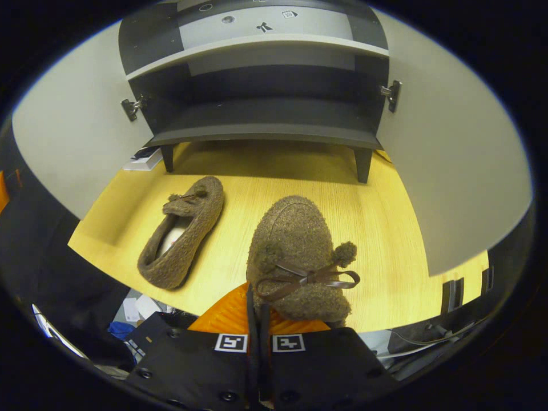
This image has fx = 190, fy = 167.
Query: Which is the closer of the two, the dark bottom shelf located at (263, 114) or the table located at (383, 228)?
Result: table
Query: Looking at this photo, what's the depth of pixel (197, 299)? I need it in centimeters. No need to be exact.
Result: 22
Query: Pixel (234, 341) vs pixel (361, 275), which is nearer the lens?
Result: pixel (234, 341)
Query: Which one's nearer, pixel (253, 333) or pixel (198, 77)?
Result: pixel (253, 333)
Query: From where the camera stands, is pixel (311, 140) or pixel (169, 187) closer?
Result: pixel (311, 140)
